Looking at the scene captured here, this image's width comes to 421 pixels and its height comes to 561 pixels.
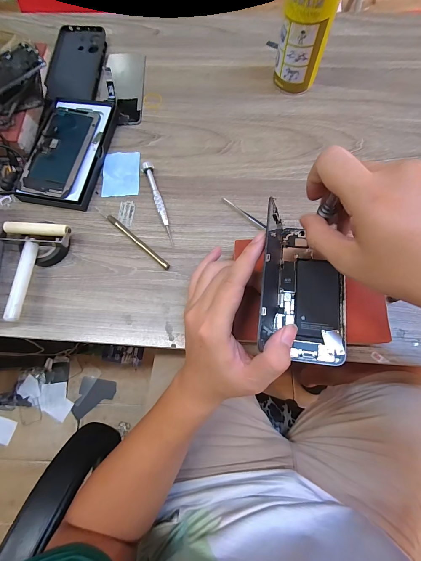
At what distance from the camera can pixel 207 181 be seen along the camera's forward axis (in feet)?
1.254

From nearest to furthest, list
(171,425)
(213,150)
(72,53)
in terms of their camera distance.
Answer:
(171,425) < (213,150) < (72,53)

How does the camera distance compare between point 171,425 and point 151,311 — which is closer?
point 171,425

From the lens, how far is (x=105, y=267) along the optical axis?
0.353 m

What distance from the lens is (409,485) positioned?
1.275ft

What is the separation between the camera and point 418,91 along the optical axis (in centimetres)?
41.8

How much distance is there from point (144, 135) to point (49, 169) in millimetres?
147

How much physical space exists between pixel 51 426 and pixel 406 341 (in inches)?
44.75

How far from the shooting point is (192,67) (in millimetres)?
449

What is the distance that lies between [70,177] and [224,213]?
0.726ft

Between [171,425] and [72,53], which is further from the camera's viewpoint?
[72,53]

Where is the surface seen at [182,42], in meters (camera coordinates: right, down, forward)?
(-0.048, -0.413, 0.466)

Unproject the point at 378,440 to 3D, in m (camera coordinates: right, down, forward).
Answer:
(0.256, 0.245, 0.410)

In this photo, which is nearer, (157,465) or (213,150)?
(157,465)

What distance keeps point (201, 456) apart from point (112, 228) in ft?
1.181

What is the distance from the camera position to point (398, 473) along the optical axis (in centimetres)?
39.2

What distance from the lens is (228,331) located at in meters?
0.233

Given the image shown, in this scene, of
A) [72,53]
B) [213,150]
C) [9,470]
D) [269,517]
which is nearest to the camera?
[269,517]

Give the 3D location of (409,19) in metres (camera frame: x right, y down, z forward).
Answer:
(0.354, -0.465, 0.478)

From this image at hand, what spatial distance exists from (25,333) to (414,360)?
0.465 metres

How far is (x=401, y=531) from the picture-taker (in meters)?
0.368

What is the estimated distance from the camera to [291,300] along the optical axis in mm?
285

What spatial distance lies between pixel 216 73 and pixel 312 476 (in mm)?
661
